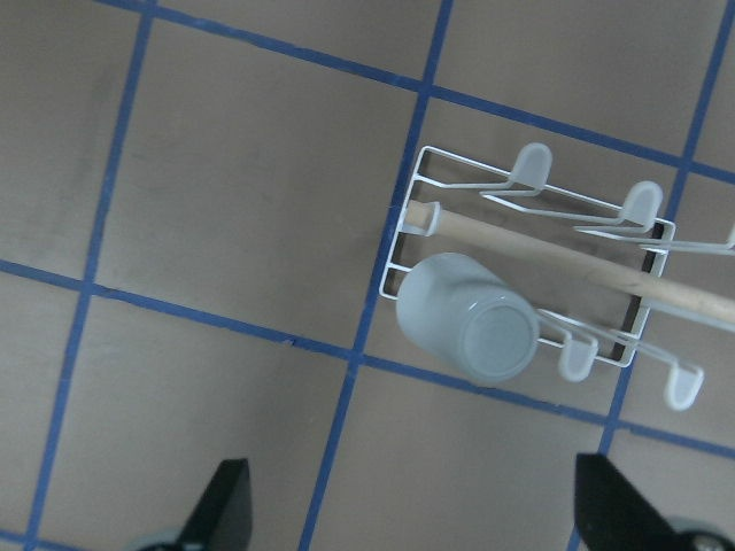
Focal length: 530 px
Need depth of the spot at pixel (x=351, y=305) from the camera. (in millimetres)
463
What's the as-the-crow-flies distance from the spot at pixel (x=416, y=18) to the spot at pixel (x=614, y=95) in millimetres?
179
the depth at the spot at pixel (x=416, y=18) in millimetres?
441
